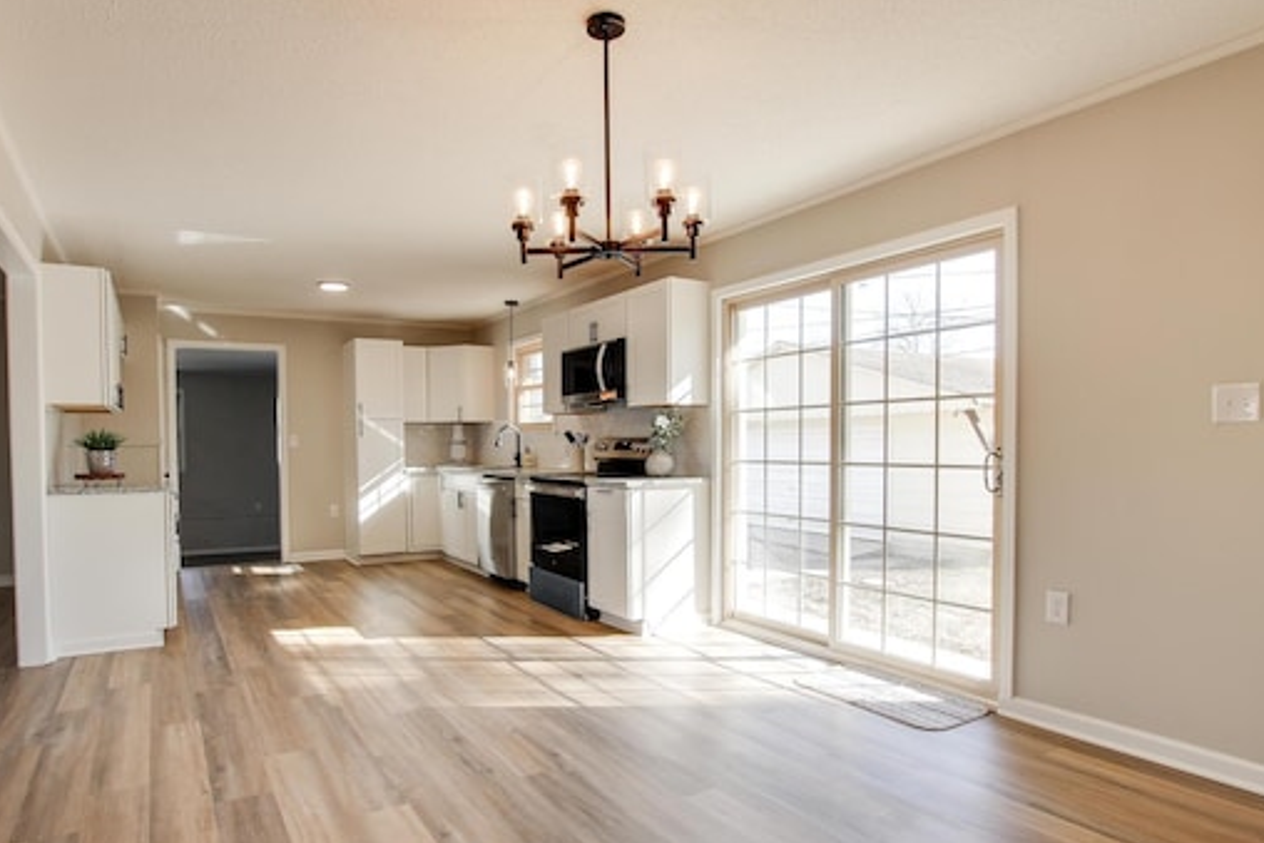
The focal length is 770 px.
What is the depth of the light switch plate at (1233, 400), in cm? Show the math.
Endpoints: (1210, 402), (1262, 402)
True size ≈ 16.4 cm
Apparent size = 1262 - 1210 = 52 px
Depth = focal length * true size / apparent size = 770 * 16.4 / 52 = 242.8 cm
